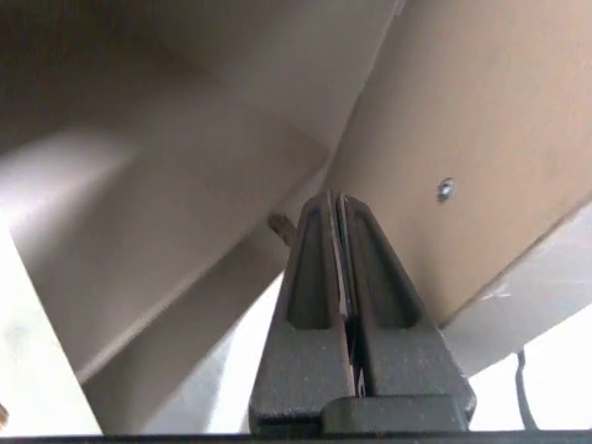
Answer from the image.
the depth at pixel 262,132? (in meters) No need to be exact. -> 0.52 m
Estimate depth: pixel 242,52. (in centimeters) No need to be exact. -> 53 cm
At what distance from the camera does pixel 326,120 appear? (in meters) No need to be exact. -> 0.51 m
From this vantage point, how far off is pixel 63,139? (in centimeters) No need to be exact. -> 43 cm
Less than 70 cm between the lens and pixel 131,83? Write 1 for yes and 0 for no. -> 1
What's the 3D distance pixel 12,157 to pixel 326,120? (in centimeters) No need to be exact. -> 34 cm
